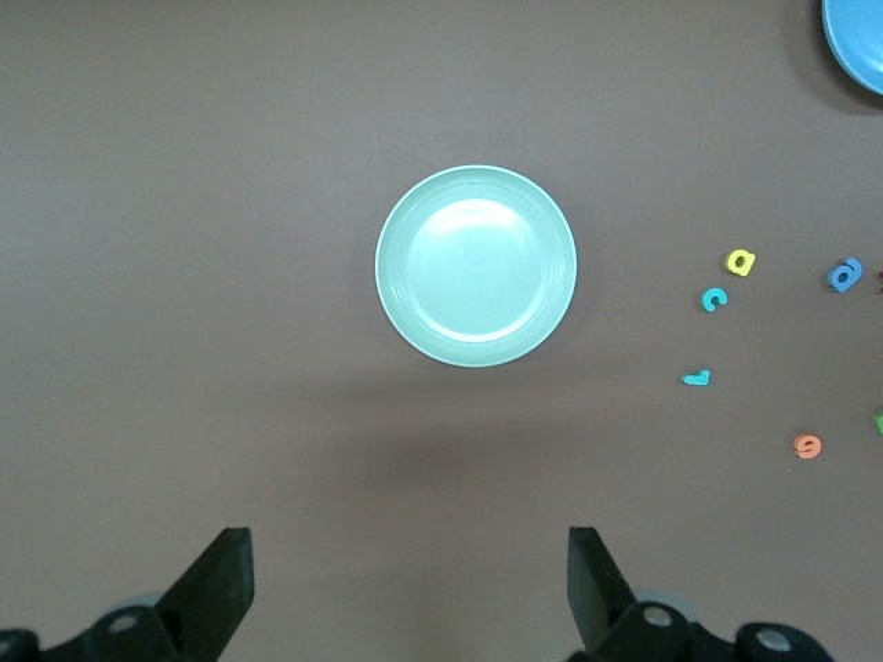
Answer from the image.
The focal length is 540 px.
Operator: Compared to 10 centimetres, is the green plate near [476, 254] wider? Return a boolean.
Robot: True
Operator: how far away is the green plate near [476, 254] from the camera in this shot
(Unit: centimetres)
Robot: 54.2 centimetres
